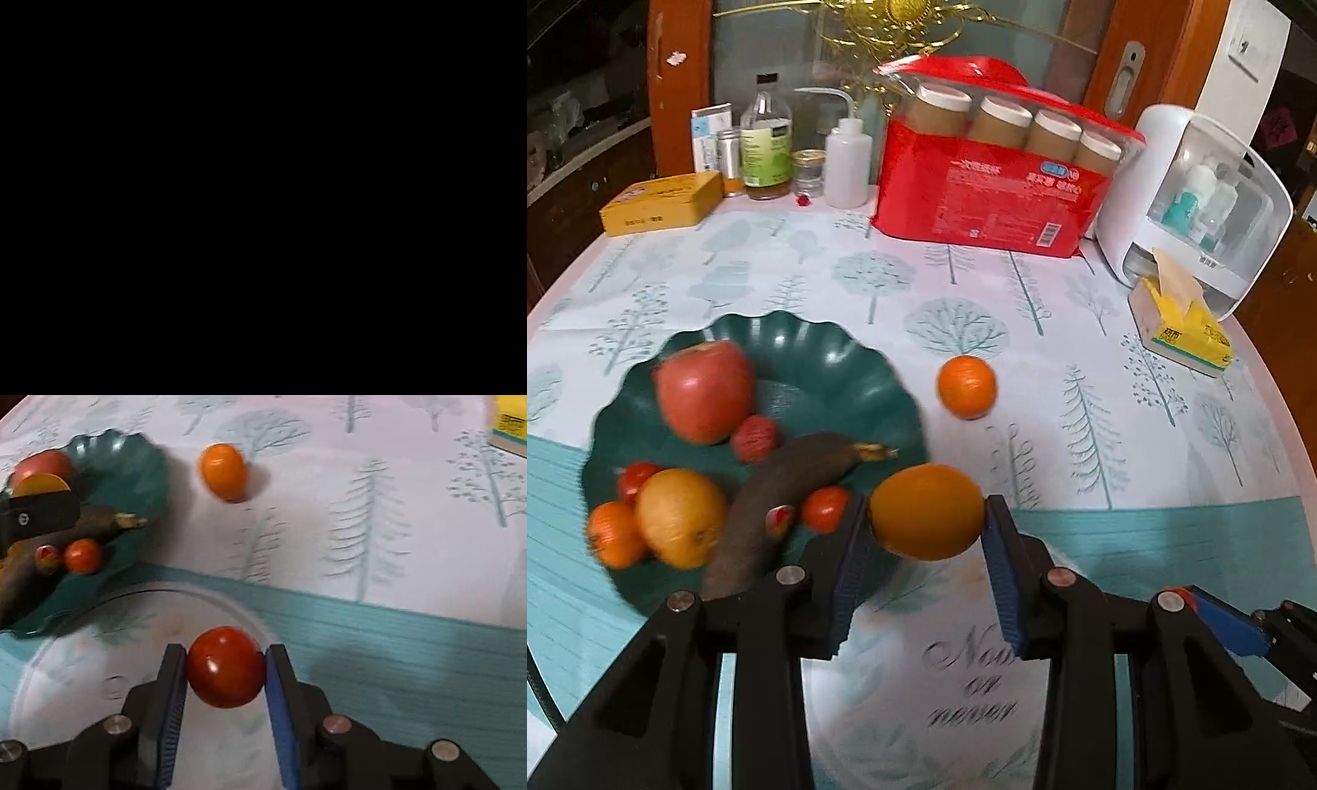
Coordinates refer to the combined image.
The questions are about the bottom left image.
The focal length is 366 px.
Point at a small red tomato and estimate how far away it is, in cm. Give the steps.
Pixel: (225, 666)
Opposite edges: (225, 625), (225, 709)
Span in pixels = 709 - 625 = 84 px
Physical span: about 2.8 cm
Depth = focal length * physical span / span in pixels = 366 * 2.8 / 84 = 12.2 cm
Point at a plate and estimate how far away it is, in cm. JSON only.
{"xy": [134, 471], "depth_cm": 33.3}
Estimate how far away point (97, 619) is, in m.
0.258
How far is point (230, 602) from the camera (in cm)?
24.4
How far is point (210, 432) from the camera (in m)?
0.368
